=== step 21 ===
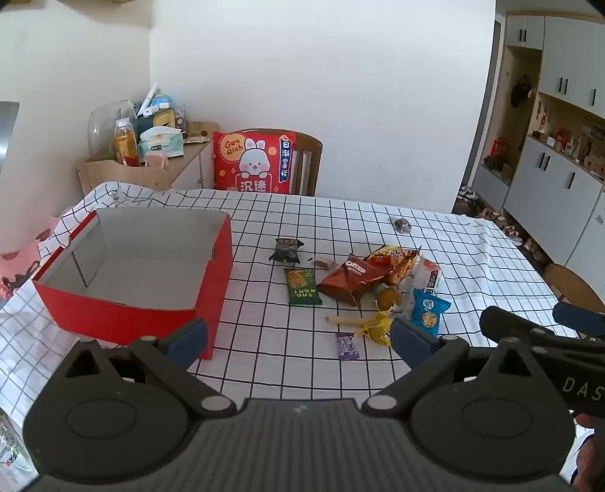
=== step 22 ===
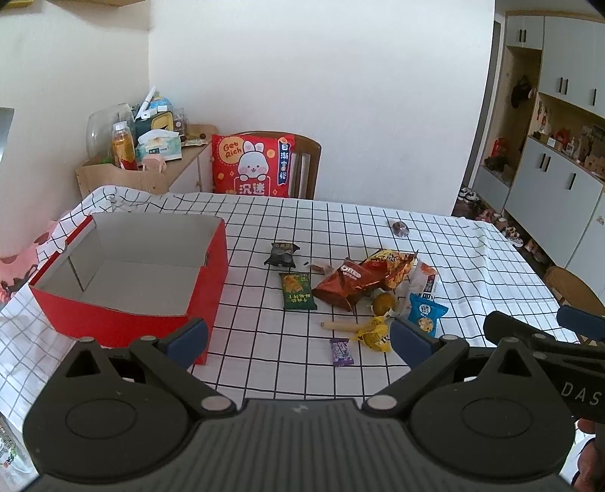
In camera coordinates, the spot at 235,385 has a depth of 32.9 cm.
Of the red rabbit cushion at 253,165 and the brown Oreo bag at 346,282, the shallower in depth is the brown Oreo bag.
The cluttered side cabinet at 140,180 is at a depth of 69.4 cm.
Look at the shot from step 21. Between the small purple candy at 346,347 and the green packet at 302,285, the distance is 13.2 cm.
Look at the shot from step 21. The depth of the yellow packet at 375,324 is 37.8 cm.
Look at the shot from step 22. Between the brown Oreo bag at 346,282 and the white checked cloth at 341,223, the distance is 24.9 cm.
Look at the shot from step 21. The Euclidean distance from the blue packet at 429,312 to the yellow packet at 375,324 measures 9.4 cm.
